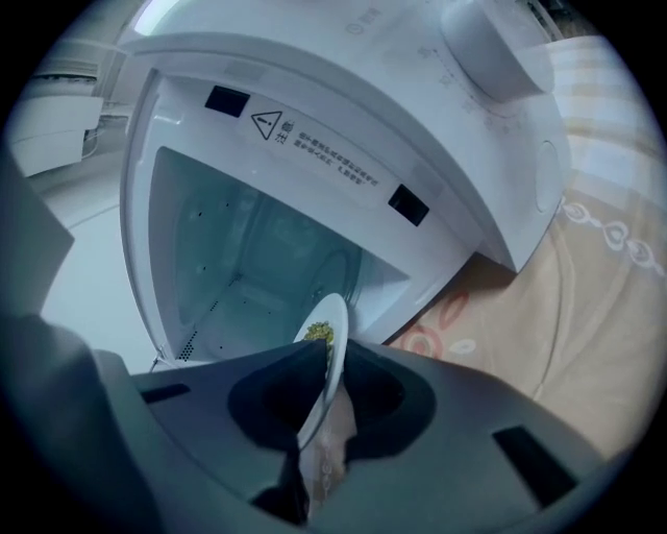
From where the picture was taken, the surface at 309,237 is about 0.339m away.
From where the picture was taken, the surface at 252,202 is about 0.268m away.
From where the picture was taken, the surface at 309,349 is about 0.086m away.
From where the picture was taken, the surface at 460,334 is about 0.084m away.
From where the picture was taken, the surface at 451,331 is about 0.091m away.
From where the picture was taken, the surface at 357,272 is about 0.164m away.
